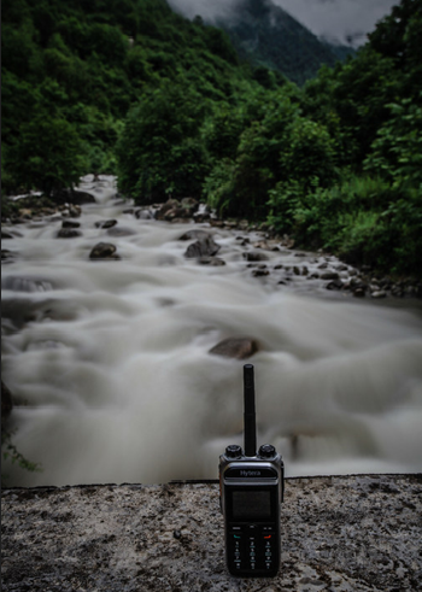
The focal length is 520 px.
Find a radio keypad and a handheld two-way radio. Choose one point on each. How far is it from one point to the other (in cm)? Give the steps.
Radio keypad: at (252, 546), depth ≈ 49.4 cm
Handheld two-way radio: at (251, 499), depth ≈ 48.1 cm
Gap across the image ≈ 5.0 cm
Depth gap = 49.4 - 48.1 = 1.3 cm
Total distance = sqrt(gap across the image^2 + depth gap^2) = sqrt(5.0^2 + 1.3^2) = 5.2 cm
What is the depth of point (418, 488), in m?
0.627
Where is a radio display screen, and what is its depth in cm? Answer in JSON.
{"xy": [251, 504], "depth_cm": 48.2}
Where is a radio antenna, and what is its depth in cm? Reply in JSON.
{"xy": [250, 412], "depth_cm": 51.5}
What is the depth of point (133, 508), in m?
0.611
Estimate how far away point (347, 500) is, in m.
0.606
